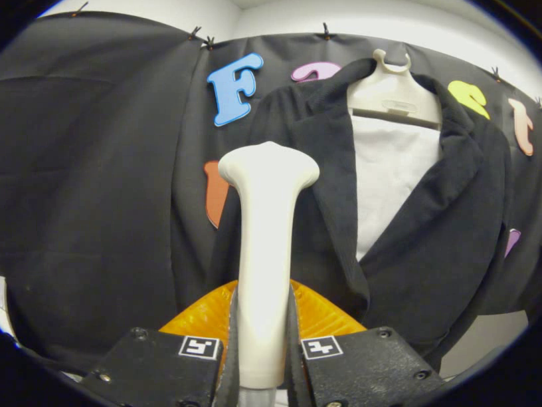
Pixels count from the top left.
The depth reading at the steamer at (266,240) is 128 mm.
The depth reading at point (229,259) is 318 mm.
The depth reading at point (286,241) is 133 mm.
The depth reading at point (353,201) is 217 mm.
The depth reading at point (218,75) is 775 mm.
